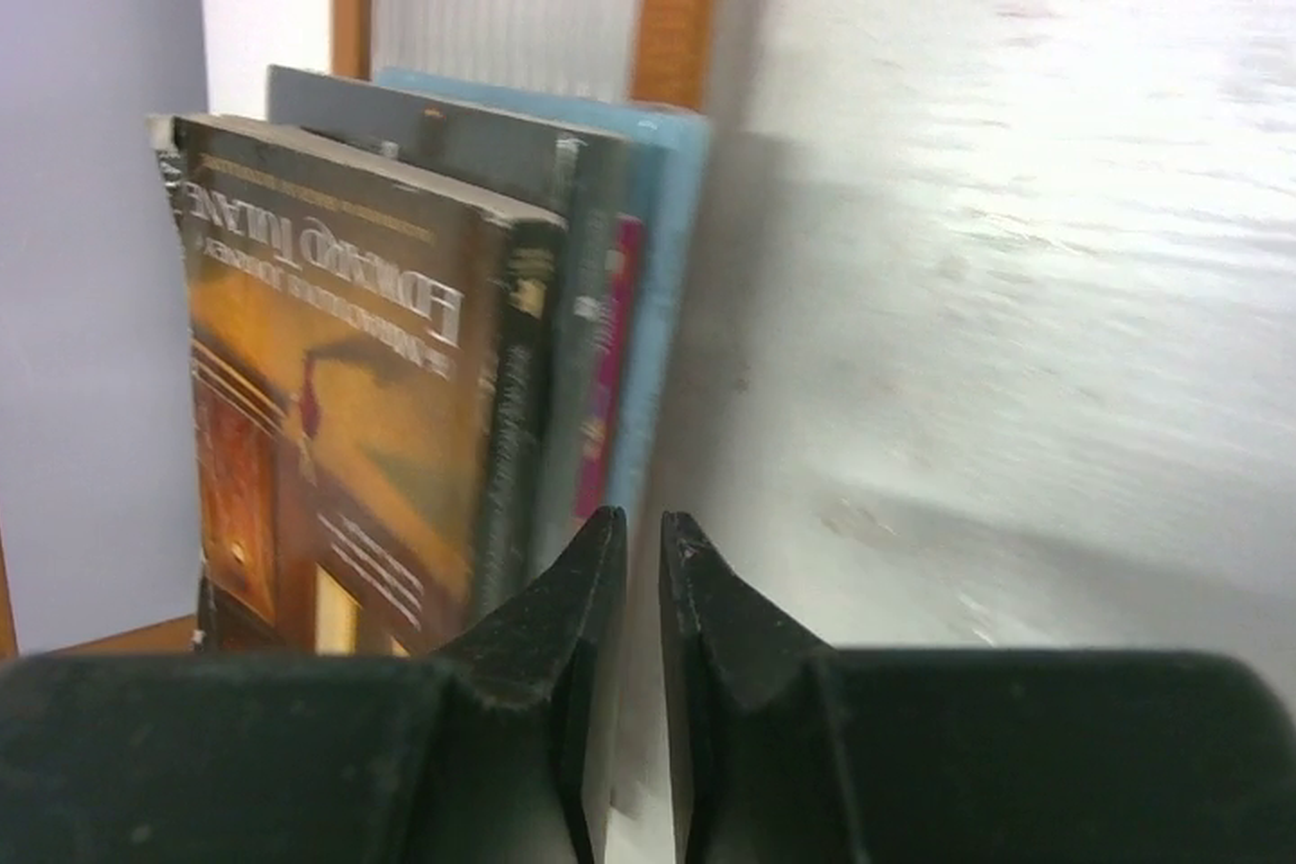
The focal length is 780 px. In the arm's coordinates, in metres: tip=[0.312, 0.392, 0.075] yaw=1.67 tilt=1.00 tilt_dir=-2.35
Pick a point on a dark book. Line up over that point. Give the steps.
Dark book: pixel (373, 269)
Going straight down, the gripper lands at: (825, 474)
Error right in the picture ≈ -0.050 m
Error up in the picture ≈ 0.049 m
Picture right, in the arm's axes = (cos(yaw), sin(yaw)) = (cos(1.67), sin(1.67)) = (-0.099, 0.995)
Picture up, in the arm's axes = (-sin(yaw), cos(yaw)) = (-0.995, -0.099)
Move = error right × picture right + error up × picture up = -0.050 × (-0.099, 0.995) + 0.049 × (-0.995, -0.099) = (-0.044, -0.055) m
Target = tip + move = (0.312, 0.392) + (-0.044, -0.055) = (0.268, 0.337) m
Length of the move = √((-0.044)² + (-0.055)²) = 0.070 m
Lined up already (within 0.02 m)? 0.070 ≥ 0.02, so no
